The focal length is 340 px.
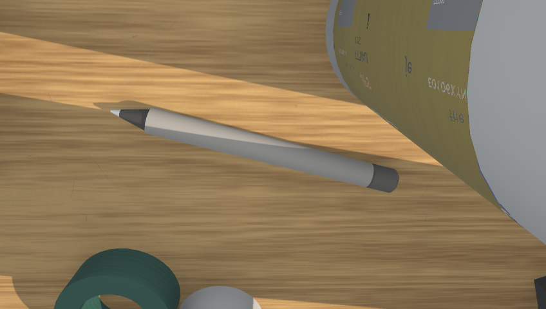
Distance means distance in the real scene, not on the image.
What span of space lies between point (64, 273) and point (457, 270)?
0.201 m

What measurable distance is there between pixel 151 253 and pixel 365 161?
112 mm

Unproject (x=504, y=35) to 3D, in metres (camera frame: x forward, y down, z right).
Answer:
(0.035, -0.012, 0.024)

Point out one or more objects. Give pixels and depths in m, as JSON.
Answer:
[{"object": "pen", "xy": [261, 148], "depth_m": 0.137}]

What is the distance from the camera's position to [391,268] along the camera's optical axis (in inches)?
6.88

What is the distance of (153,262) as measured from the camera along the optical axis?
0.163 metres

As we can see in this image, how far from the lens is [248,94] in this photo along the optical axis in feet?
0.458

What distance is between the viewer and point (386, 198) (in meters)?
0.160

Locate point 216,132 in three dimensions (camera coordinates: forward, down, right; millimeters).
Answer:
(135, -9, -23)

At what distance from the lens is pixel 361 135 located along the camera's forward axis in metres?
0.148

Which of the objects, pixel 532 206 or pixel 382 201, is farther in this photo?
pixel 382 201

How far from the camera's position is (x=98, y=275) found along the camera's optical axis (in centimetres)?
14.7

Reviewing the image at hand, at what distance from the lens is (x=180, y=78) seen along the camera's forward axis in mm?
136

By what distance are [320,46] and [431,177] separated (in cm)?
8.0

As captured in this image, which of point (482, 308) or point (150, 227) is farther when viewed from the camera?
point (482, 308)

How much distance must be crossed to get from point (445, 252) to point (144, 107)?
0.161m

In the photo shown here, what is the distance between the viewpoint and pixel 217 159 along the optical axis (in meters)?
0.150

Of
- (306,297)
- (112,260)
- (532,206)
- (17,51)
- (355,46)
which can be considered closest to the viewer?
(532,206)
